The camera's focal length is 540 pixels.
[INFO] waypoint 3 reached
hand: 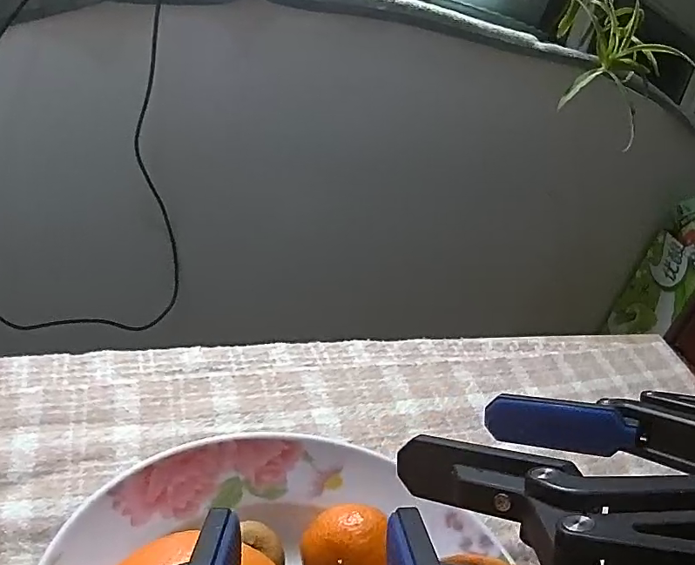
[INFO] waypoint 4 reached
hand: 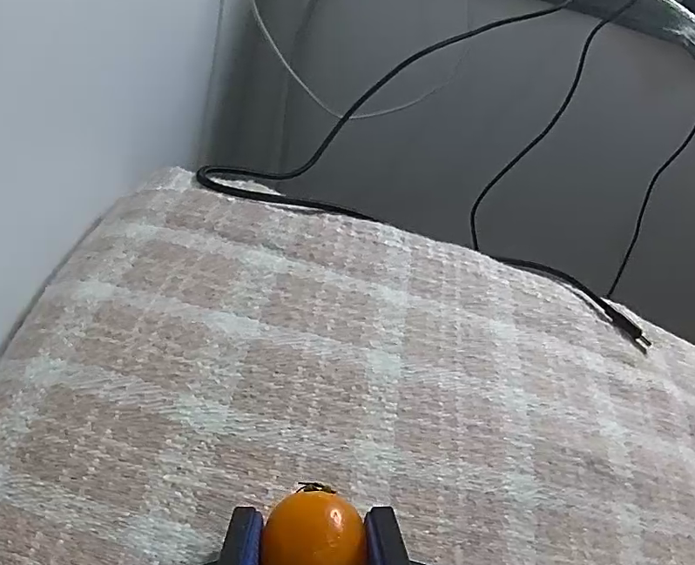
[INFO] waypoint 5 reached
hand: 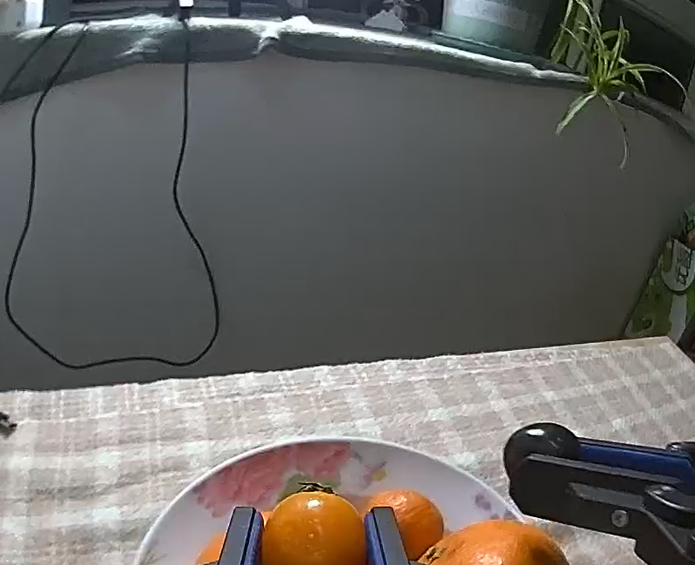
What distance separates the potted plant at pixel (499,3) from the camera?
Roughly 57.9 centimeters from the viewpoint.
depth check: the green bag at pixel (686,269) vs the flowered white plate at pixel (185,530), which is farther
I think the green bag.
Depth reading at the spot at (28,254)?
It's about 47.2 centimeters away.
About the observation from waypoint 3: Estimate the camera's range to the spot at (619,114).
63.0 centimeters, roughly.
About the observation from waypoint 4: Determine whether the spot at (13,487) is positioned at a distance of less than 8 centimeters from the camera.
No.
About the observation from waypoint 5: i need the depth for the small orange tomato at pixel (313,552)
Its depth is about 9.8 centimeters.
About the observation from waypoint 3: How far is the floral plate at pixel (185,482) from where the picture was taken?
The camera is 17.8 centimeters from the floral plate at pixel (185,482).
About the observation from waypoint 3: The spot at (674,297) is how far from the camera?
I'd estimate 77.5 centimeters.
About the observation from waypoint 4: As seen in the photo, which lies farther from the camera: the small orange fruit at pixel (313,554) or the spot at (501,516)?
The spot at (501,516) is farther.
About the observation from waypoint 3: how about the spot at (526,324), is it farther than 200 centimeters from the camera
No.
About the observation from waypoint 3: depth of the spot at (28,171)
Close to 41.8 centimeters.
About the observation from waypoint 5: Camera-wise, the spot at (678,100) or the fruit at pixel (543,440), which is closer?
The fruit at pixel (543,440), I think.
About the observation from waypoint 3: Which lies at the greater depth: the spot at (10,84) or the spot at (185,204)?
I think the spot at (185,204).
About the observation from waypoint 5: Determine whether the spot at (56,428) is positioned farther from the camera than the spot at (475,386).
No.
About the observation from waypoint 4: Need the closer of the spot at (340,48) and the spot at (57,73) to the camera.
The spot at (57,73), I think.
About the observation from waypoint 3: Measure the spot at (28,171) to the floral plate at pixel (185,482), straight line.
Approximately 37.6 centimeters.
